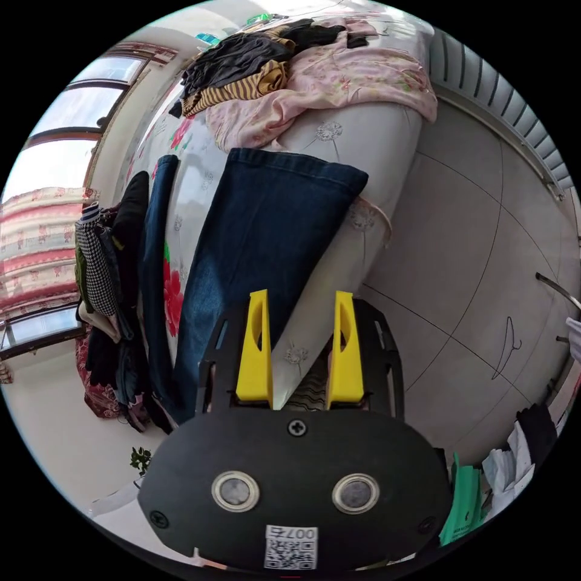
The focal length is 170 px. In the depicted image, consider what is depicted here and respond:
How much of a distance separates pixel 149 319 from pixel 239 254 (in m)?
0.45

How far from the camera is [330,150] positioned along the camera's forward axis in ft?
0.51

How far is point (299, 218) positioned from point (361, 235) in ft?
0.23

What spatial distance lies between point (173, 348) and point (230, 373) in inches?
20.08

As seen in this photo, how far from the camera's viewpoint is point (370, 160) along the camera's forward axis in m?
0.14

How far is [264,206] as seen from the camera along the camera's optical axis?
0.635ft

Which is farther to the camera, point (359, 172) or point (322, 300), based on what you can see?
point (322, 300)

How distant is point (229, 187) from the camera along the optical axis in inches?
8.38

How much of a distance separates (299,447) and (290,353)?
0.20 metres

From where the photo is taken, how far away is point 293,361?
239 mm

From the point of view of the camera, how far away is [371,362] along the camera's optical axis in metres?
0.07

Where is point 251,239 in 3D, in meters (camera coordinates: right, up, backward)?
(-0.054, 0.073, -0.209)

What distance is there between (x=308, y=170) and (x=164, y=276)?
0.44 metres

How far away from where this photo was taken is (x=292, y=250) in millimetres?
184

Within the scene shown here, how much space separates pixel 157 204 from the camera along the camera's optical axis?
0.32m

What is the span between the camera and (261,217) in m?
0.20

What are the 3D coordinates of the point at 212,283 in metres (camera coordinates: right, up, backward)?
(-0.132, 0.020, -0.258)

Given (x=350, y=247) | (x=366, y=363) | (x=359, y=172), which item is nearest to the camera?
(x=366, y=363)

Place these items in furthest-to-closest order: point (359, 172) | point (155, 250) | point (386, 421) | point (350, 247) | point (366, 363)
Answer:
point (155, 250) > point (350, 247) > point (359, 172) > point (366, 363) > point (386, 421)

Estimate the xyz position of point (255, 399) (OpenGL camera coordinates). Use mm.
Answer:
(-15, -42, -60)

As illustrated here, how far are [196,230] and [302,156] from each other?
0.793 feet

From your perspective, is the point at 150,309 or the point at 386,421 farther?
the point at 150,309

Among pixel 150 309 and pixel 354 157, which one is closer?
pixel 354 157
